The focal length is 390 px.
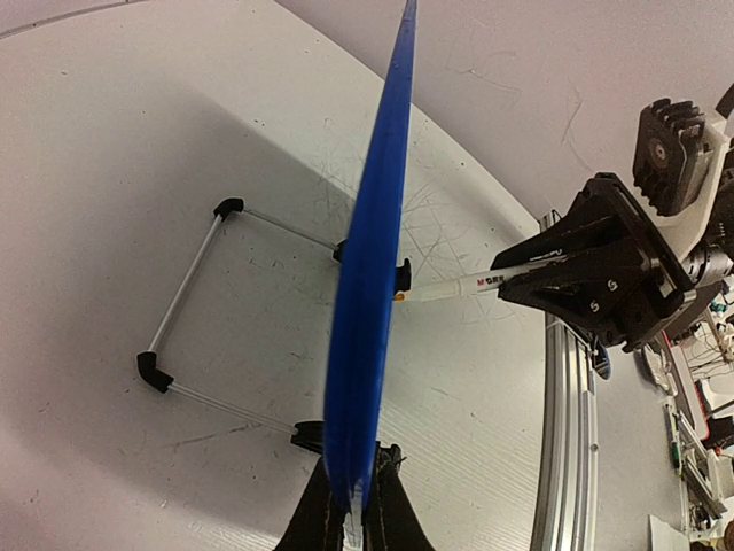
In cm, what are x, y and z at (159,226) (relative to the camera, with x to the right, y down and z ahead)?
(-14.0, -3.0, 25.2)

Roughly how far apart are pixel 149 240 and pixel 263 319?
0.318 ft

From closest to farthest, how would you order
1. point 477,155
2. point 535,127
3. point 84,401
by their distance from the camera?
point 84,401 → point 535,127 → point 477,155

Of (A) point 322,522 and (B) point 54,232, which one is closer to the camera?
(A) point 322,522

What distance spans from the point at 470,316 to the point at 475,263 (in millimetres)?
90

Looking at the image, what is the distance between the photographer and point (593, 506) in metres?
0.33

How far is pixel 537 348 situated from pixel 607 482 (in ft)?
0.69

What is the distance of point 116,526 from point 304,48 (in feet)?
2.03

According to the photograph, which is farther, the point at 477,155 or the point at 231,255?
the point at 477,155

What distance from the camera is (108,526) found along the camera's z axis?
0.14 metres

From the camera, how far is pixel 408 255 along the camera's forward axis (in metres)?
0.40

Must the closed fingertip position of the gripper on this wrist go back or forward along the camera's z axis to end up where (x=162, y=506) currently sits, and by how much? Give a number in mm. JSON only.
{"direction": "forward", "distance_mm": 69}

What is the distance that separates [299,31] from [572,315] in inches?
23.75

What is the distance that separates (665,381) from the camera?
0.68 meters

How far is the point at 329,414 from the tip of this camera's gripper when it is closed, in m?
0.05

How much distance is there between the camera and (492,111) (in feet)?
2.09

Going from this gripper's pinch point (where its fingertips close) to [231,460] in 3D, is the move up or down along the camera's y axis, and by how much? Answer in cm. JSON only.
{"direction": "down", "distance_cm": 5.9}

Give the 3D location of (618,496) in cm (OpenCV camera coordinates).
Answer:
(34.6, 30.1, 37.6)

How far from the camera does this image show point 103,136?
10.20 inches

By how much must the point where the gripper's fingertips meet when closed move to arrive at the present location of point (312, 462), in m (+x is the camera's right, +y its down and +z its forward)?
(-0.029, 0.070, 0.132)

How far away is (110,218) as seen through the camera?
231mm

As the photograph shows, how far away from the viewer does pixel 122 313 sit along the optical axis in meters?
0.21

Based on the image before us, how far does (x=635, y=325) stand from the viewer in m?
0.19

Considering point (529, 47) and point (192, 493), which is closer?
point (192, 493)

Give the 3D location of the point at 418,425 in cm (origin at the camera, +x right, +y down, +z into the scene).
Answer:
(4.7, 12.2, 28.6)

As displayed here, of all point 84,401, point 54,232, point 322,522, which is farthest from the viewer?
point 54,232

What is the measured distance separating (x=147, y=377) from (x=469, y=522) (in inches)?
10.26
